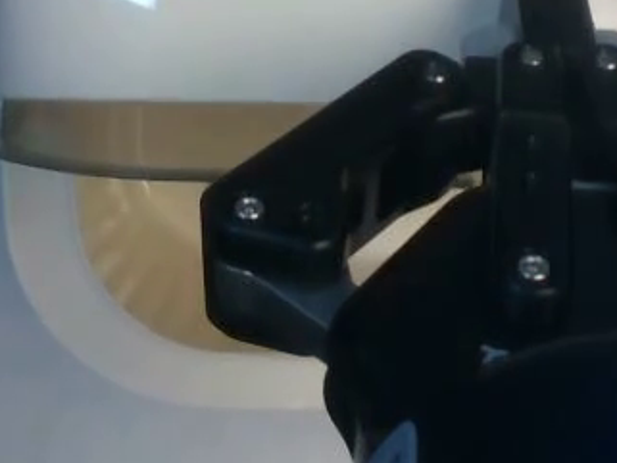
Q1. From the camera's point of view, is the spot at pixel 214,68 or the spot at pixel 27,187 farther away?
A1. The spot at pixel 27,187

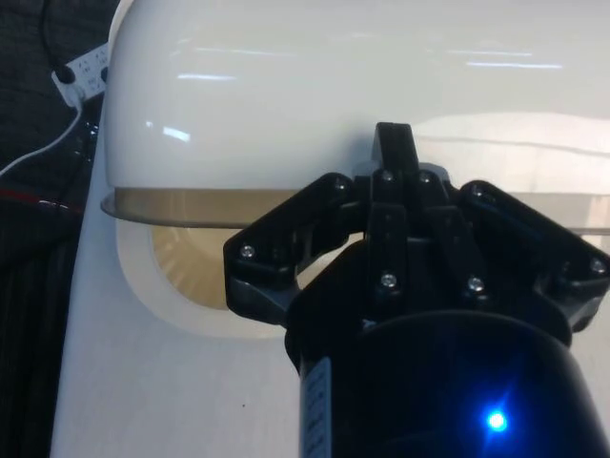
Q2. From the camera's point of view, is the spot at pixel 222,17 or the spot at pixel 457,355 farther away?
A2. The spot at pixel 222,17

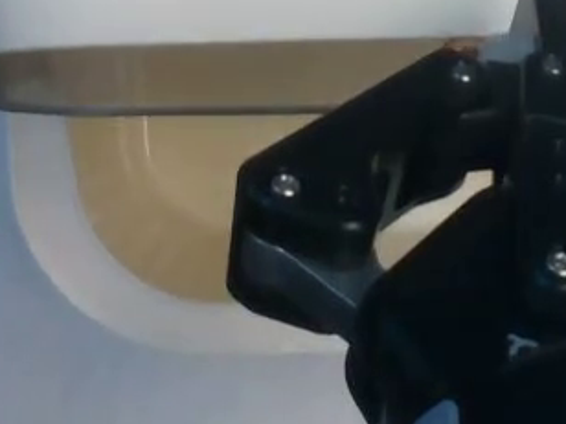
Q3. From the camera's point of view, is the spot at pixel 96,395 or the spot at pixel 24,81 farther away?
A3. The spot at pixel 96,395

